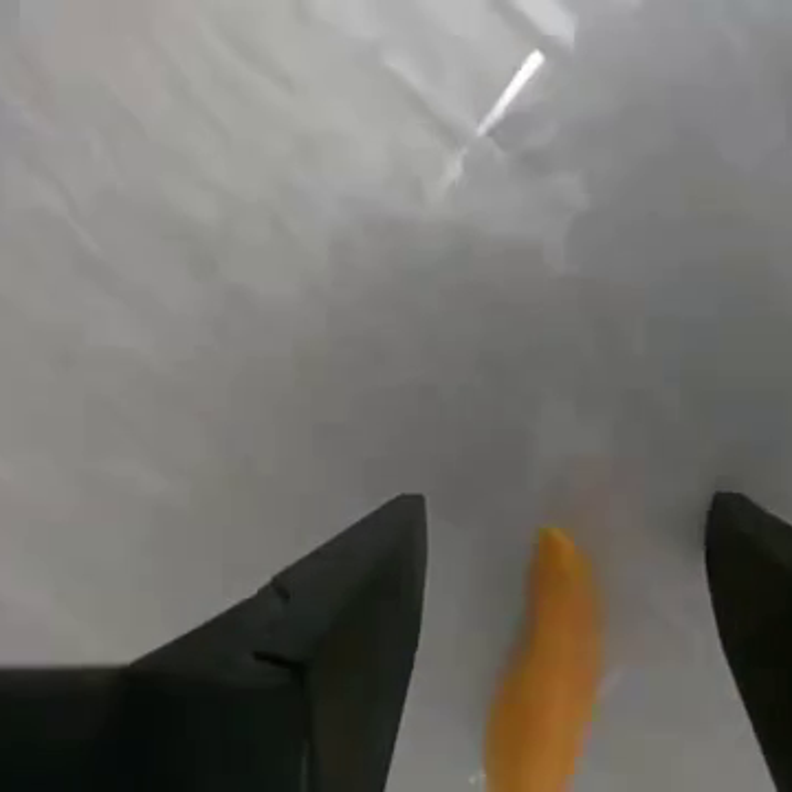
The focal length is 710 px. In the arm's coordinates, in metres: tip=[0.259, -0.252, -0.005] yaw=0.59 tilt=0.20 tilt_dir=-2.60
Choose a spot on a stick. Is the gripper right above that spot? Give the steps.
Stick: pixel (548, 656)
Spot straight below the gripper: (572, 520)
Error right in the image ~ -0.003 m
Error up in the image ~ -0.022 m
Image right, in the arm's axes = (cos(yaw), sin(yaw)) = (cos(0.59), sin(0.59)) = (0.831, 0.556)
Image up, in the arm's axes = (-sin(yaw), cos(yaw)) = (-0.556, 0.831)
Move = error right * image right + error up * image up = -0.003 * (0.831, 0.556) + (-0.022) * (-0.556, 0.831) = (0.010, -0.020) m
Target = tip + move = (0.259, -0.252) + (0.010, -0.020) = (0.269, -0.272) m
Length of the move = sqrt(0.010**2 + (-0.020)**2) = 0.022 m
Lined up (within 0.02 m)? 0.022 >= 0.02, so no
